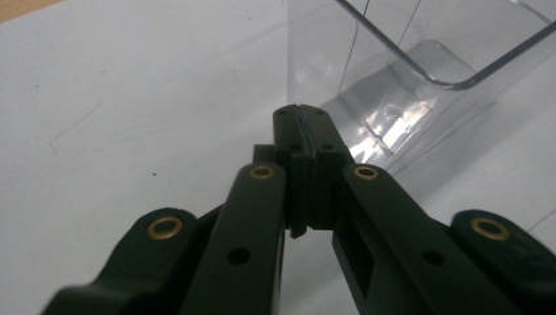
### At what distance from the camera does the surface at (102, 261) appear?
Roughly 0.139 m from the viewpoint.

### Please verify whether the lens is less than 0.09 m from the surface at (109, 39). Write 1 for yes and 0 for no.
0

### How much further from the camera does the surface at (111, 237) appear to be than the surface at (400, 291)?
by 0.090 m

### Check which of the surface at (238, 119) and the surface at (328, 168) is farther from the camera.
The surface at (238, 119), by depth.

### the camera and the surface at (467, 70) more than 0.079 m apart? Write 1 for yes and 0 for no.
1

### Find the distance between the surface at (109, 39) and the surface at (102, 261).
That's roughly 0.149 m.

